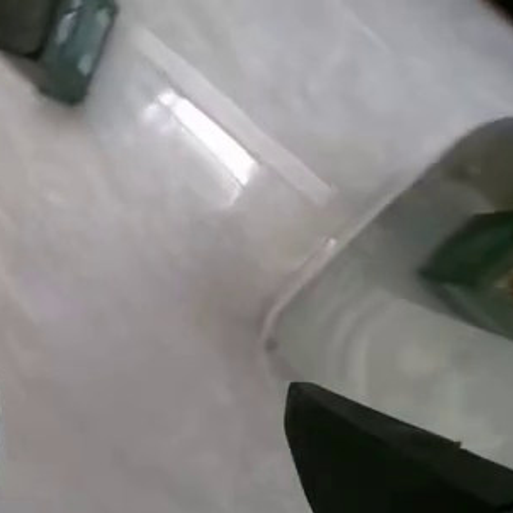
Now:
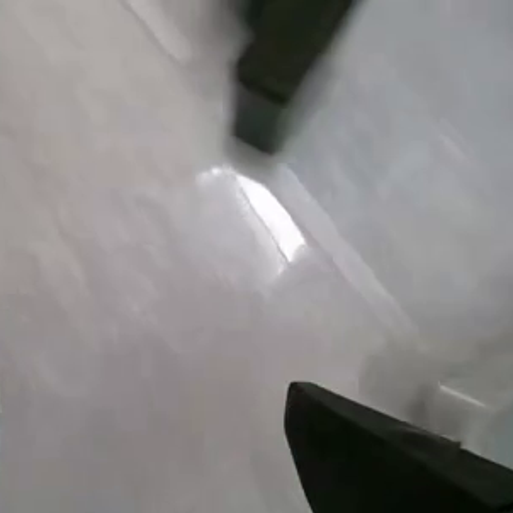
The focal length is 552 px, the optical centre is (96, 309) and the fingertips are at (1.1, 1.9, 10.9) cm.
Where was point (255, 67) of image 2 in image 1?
out of view
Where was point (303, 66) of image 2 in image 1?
[50, 11]
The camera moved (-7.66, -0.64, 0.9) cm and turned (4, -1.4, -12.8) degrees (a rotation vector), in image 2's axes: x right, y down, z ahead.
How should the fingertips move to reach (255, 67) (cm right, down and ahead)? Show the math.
Match in image 1: out of view, so can't triangulate
Estimated depth ~ 24.1 cm
Right of the camera = (x - centre x) * depth / focal length = (255 - 96) * 24.1 / 552 = 6.9 cm
Down from the camera = (y - centre y) * depth / focal length = (67 - 309) * 24.1 / 552 = -10.6 cm
Offset = (right, down, depth) - fingertips = (6.9, -10.6, 24.1) - (1.1, 1.9, 10.9) = (5.8, -12.5, 13.2) cm
Would closing now pinch that exact spot? no
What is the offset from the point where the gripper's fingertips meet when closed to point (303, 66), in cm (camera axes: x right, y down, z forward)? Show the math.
Match in image 1: (50, 11)
Lens distortion: small
With the camera's turn undone = (50, 11) rotated by (-4, 1.4, 12.8) degrees = (125, 58)
Parallax in x = 125 - 303 = -178 px
Pixels from centre = 125 - 96 = 29 px
Depth = (focal length * move right - pixels from centre * move ahead) / parallax = (552 * (-7.66) - 29 * 0.9) / (-178) = (-4228.32 - 26.1) / (-178) = -4254.42 / (-178) = 23.9 cm
Right of the camera = (x - centre x) * depth / focal length = (303 - 96) * 23.9 / 552 = 9.0 cm
Down from the camera = (y - centre y) * depth / focal length = (66 - 309) * 23.9 / 552 = -10.5 cm
Offset = (right, down, depth) - fingertips = (9.0, -10.5, 23.9) - (1.1, 1.9, 10.9) = (7.9, -12.4, 13.0) cm
Would closing now pinch that exact spot? no
